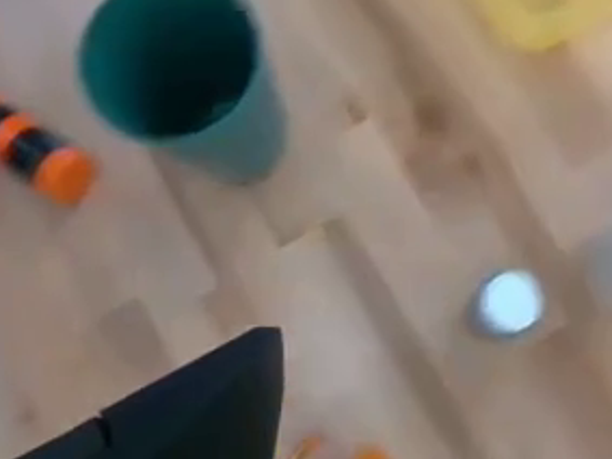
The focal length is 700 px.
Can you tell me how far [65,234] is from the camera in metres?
0.464

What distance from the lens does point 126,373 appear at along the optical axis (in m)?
0.441

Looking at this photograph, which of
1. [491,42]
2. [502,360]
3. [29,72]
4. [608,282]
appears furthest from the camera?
[29,72]

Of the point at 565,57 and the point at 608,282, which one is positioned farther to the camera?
the point at 565,57

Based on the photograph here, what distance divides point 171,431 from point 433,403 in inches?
13.79

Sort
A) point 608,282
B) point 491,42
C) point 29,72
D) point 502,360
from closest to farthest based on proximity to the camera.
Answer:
point 608,282 < point 502,360 < point 491,42 < point 29,72

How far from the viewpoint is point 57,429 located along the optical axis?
0.442 metres

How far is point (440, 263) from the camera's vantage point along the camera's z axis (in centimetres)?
41.9

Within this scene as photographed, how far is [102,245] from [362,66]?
19.5 centimetres

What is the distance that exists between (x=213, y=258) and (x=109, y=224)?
0.069 metres

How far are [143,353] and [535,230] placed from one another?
246mm

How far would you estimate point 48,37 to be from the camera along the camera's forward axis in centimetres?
49.2

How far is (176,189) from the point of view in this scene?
1.498 ft

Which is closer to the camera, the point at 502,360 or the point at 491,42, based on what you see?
the point at 502,360

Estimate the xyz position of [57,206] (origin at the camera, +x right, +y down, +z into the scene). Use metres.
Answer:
(-0.150, -0.014, 0.468)

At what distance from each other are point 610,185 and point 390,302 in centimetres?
15.3

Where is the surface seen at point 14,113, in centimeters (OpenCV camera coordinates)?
(-17.0, -6.9, 45.6)

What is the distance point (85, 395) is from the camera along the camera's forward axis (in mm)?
443

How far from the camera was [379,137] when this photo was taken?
44.0 centimetres

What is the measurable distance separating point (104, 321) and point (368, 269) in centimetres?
16.1

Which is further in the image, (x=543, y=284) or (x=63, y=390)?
(x=63, y=390)

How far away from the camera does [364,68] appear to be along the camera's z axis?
45.0cm

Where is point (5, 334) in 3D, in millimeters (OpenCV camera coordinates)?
(-176, 63, 458)
